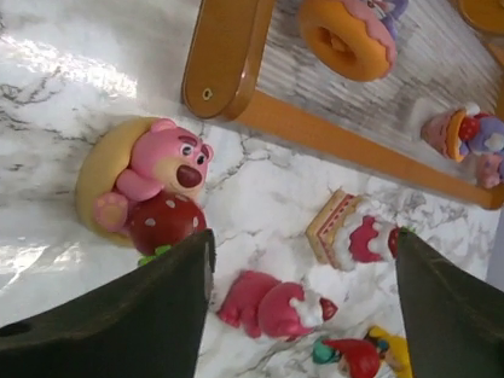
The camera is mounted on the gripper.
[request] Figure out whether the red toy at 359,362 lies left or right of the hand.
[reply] For the red toy at 359,362, it's right.
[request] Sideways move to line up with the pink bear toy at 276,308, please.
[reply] Around 2.0 centimetres to the left.
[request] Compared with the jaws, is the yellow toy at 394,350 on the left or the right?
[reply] Hmm, right.
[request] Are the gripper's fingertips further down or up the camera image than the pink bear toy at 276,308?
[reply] The gripper's fingertips are further up in the camera image.
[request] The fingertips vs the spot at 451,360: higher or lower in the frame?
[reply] The fingertips are higher in the frame.
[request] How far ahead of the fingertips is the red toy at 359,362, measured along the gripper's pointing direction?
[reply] The red toy at 359,362 is 4.6 centimetres ahead.
